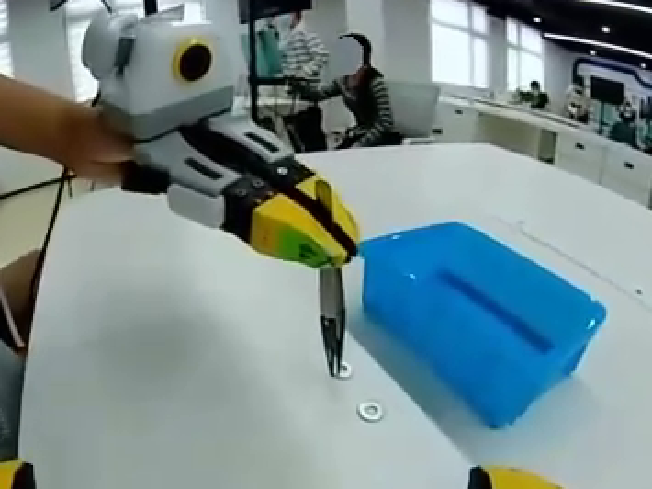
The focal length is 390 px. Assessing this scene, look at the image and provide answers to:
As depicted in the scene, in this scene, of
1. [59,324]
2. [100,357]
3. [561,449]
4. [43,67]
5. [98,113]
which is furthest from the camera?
[43,67]

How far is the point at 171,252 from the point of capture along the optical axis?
390 millimetres

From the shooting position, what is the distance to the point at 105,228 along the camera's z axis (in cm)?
45.8

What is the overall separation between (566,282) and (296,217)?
212mm

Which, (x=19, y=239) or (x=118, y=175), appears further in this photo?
(x=19, y=239)

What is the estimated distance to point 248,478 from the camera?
0.538ft

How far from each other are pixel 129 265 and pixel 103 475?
0.819ft

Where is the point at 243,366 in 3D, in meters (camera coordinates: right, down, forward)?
(-0.053, 0.079, 0.240)

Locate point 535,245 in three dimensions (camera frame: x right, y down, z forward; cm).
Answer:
(26.8, -0.7, 44.5)

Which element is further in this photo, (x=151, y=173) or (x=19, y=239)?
(x=19, y=239)

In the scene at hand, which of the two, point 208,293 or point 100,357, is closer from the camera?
point 100,357

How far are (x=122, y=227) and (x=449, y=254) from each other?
1.298ft

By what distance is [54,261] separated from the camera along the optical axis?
1.212 ft

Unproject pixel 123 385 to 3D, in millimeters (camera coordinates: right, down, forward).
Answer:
(-129, 89, 214)

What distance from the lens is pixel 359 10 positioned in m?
3.924

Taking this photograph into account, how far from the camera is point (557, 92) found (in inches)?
228.74

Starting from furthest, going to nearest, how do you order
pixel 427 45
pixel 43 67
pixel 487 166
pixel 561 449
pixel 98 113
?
pixel 427 45 → pixel 43 67 → pixel 487 166 → pixel 98 113 → pixel 561 449

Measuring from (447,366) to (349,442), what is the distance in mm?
82

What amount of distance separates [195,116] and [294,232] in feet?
0.335

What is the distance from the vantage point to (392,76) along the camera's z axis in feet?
13.212

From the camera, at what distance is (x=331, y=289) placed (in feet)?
0.673

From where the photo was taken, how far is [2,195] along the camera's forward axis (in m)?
3.208

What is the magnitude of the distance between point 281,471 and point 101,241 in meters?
0.373
